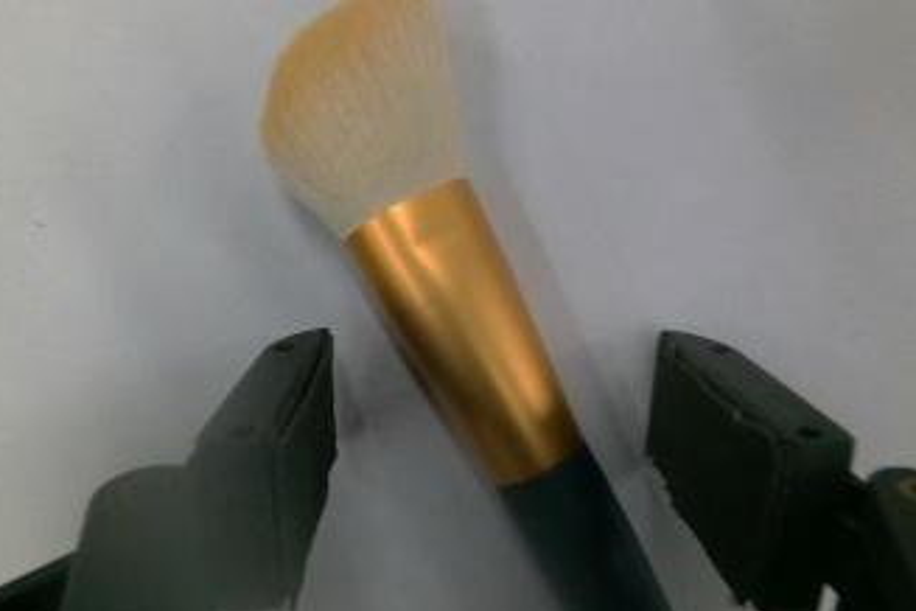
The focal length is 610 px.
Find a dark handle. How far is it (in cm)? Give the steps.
Pixel: (564, 511)
Edges: (562, 598), (643, 555)
Span in pixels = √((643 − 562)² + (598 − 555)²) = 92 px
Actual span ≈ 1.3 cm
Distance from the camera = focal length × actual span ÷ span in pixels = 610 × 1.3 ÷ 92 = 8.6 cm
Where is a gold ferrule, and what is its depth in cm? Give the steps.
Pixel: (424, 248)
Edges: (403, 204), (537, 472)
Span in pixels = √((537 − 403)² + (472 − 204)²) = 300 px
Actual span ≈ 4.6 cm
Distance from the camera = focal length × actual span ÷ span in pixels = 610 × 4.6 ÷ 300 = 9.4 cm
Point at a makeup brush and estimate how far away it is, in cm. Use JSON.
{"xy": [362, 141], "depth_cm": 8.9}
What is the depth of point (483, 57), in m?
0.106
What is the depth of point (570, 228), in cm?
10.7
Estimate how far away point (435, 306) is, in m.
0.095
